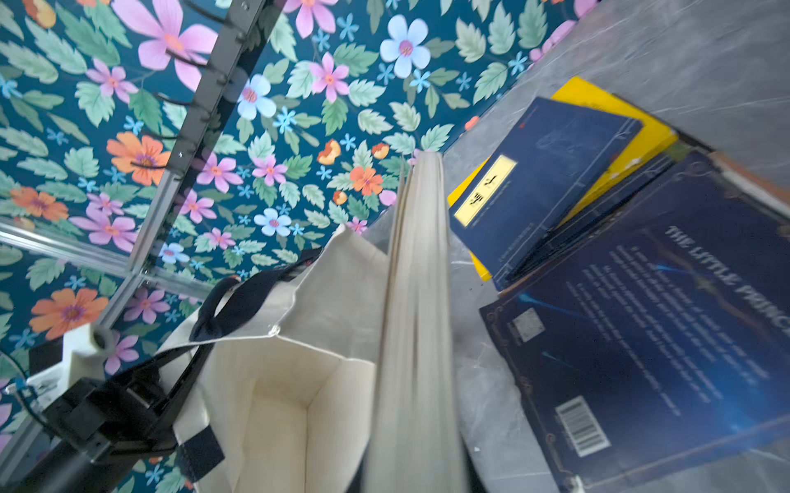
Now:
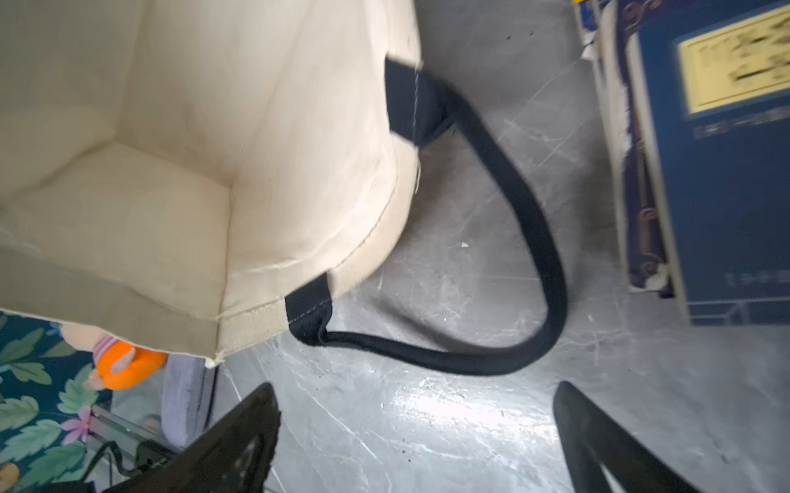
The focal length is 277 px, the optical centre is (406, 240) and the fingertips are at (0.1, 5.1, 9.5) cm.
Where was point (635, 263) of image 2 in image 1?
[558, 479]
